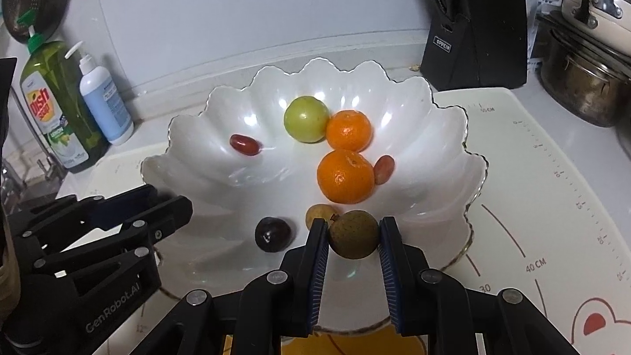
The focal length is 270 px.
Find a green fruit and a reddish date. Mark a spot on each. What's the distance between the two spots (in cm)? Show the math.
Green fruit: pixel (306, 116), depth: about 26.6 cm
Reddish date: pixel (245, 144), depth: about 27.0 cm
Difference in the image plane: about 7.2 cm
Depth difference = 27.0 - 26.6 = 0.4 cm
Straight-line distance = sqrt(difference in the image plane^2 + depth difference^2) = sqrt(7.2^2 + 0.4^2) = 7.2 cm
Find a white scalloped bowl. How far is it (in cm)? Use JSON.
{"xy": [233, 190], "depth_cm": 24.9}
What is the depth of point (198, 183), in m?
0.23
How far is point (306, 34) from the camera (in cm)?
37.7
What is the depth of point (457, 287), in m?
0.07
